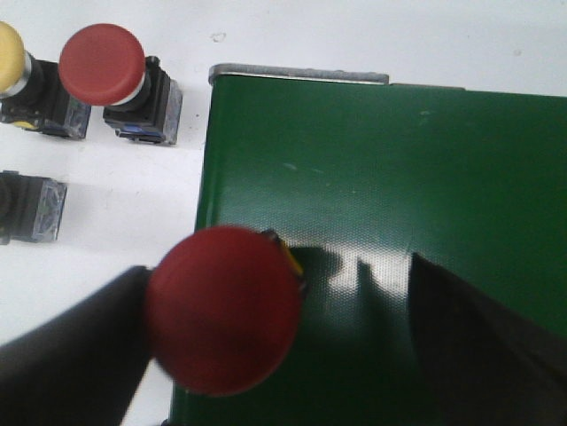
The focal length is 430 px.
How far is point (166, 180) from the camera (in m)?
0.26
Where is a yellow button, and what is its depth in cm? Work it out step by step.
Pixel: (12, 53)
Edges: (12, 27), (12, 84)
Size in pixels = 84 - 27 = 57 px
True size ≈ 2.6 cm
Depth = focal length × true size / size in pixels = 430 × 2.6 / 57 = 19.6 cm
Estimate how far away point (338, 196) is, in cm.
18.5
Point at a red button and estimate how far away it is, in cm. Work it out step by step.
Pixel: (101, 61)
Edges: (59, 64), (144, 64)
Size in pixels = 144 - 59 = 85 px
True size ≈ 3.8 cm
Depth = focal length × true size / size in pixels = 430 × 3.8 / 85 = 19.2 cm
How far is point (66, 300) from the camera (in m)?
0.25
